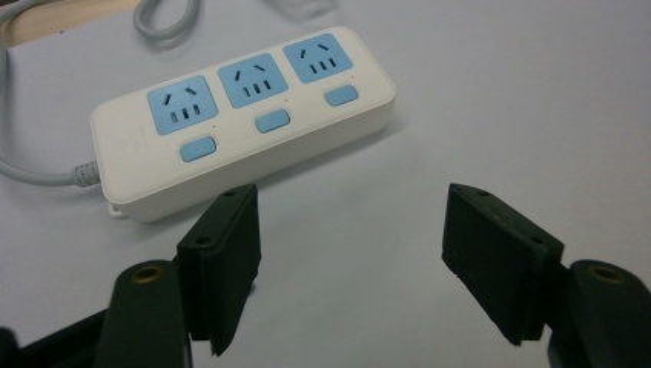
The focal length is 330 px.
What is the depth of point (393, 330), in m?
0.162
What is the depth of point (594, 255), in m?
0.181
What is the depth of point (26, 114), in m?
0.223
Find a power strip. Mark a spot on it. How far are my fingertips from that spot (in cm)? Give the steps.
Where the fingertips would meet: at (353, 206), depth: about 11.4 cm
Power strip: at (200, 134), depth: about 17.9 cm
Forward = object depth - fingertip depth = 17.9 - 11.4 = 6.5 cm
Right of the fingertips: about -7.7 cm
Down from the fingertips: about -3.4 cm
Straight-line distance = sqrt(forward^2 + right^2 + down^2) = sqrt(6.5^2 + (-7.7)^2 + (-3.4)^2) = 10.6 cm
